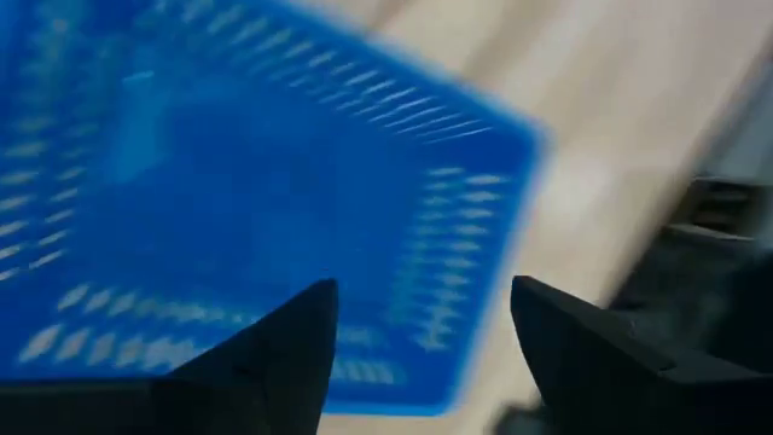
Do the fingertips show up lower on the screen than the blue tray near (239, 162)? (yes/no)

Yes

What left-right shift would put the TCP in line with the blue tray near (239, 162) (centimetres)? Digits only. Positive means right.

-7

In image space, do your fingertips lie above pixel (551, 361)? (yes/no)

Yes

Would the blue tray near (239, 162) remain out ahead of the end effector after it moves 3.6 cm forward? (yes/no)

Yes

